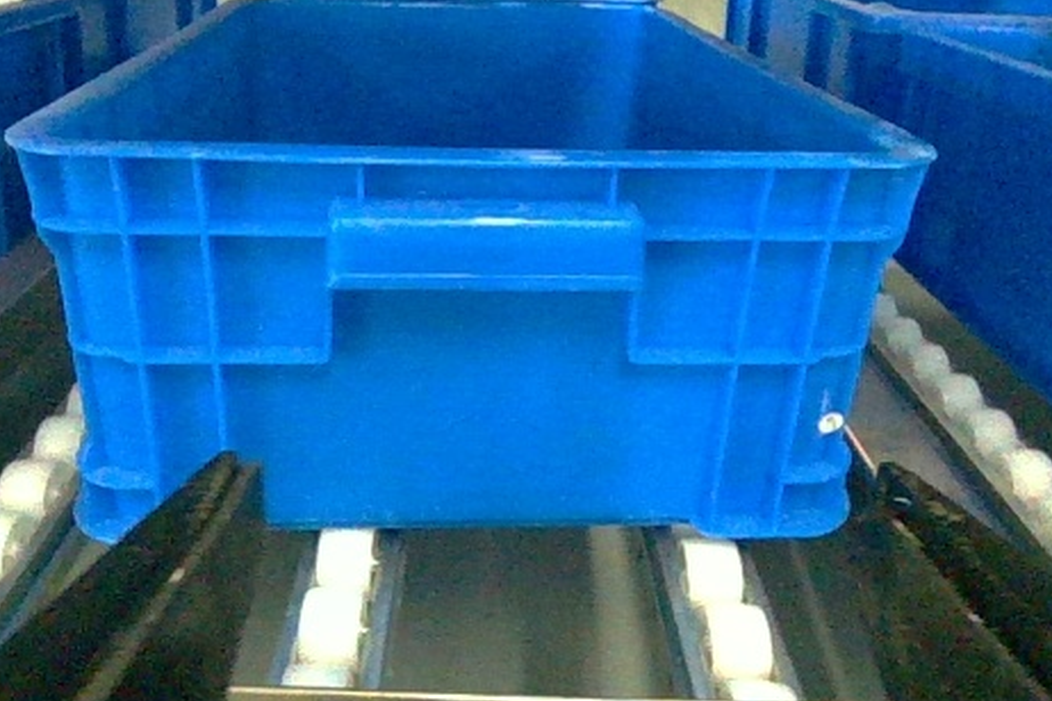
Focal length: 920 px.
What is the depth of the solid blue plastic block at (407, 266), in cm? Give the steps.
Real size ≈ 29.0 cm
Edge pixels: (58, 267), (882, 265)
Size in pixels = sqrt((882 - 58)^2 + (267 - 265)^2) = 824 px
Distance = focal length * real size / size in pixels = 920 * 29.0 / 824 = 32.4 cm
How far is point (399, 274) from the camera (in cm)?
29.9
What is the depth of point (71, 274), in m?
0.32
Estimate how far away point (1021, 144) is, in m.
0.51
